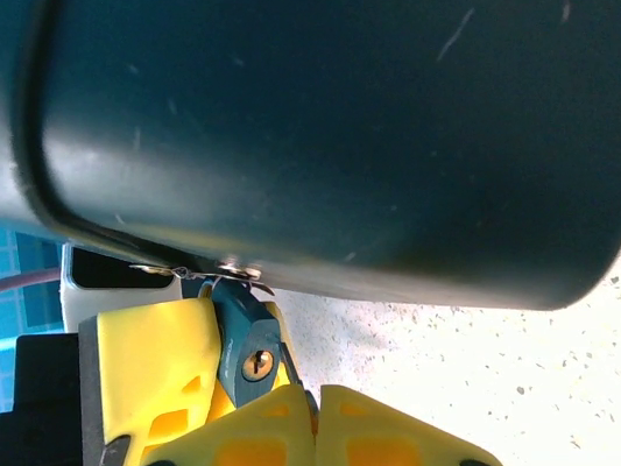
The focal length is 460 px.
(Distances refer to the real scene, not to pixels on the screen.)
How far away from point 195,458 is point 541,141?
6.1 centimetres

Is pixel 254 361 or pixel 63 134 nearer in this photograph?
pixel 63 134

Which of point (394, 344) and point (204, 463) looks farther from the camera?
point (394, 344)

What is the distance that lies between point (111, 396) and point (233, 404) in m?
0.029

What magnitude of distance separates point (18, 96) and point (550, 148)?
5.4 centimetres

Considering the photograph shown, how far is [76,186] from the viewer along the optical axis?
50mm

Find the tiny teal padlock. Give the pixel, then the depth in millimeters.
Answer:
(246,339), 107 millimeters

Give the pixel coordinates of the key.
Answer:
[297, 378]

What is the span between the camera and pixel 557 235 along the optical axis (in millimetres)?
51

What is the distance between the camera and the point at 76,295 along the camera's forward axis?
17.8 cm

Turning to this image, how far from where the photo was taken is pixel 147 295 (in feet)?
0.628

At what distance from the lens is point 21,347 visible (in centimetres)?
15.6

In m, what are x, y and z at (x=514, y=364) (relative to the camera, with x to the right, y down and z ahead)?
(0.076, 0.049, 0.169)

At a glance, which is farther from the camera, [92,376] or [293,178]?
[92,376]

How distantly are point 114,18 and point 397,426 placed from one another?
6.7cm

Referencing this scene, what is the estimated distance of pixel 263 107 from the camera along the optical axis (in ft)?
0.149

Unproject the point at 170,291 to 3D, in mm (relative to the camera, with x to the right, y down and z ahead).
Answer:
(-61, 26, 197)

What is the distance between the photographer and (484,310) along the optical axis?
18.1 centimetres

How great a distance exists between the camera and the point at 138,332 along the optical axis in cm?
11.5
